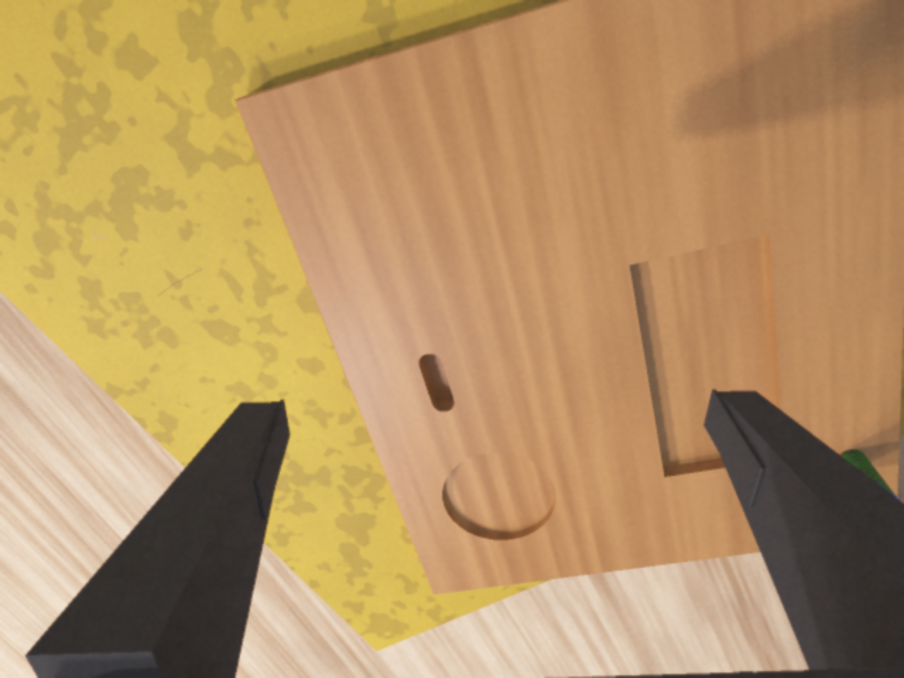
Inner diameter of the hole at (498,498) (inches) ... 1.5
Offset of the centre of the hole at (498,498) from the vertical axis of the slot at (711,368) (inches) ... 3.2
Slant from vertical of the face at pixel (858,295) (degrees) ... 90
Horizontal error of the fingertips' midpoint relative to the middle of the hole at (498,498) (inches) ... 3.3
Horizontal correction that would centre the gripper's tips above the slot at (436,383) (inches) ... 1.8
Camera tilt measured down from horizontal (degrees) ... 62
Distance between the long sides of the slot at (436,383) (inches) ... 0.3
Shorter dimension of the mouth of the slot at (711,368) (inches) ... 1.4
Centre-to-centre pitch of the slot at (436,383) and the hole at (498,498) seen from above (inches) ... 1.9
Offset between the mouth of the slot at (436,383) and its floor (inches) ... 0.3
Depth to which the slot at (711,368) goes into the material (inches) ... 0.2
